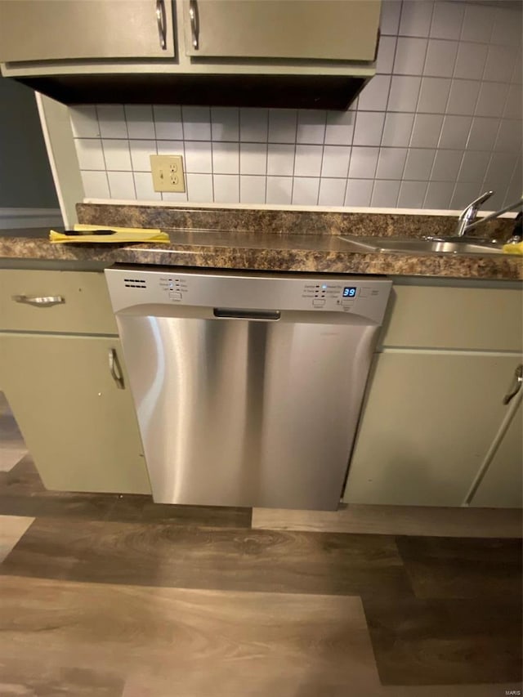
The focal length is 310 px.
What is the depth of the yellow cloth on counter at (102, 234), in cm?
73.6
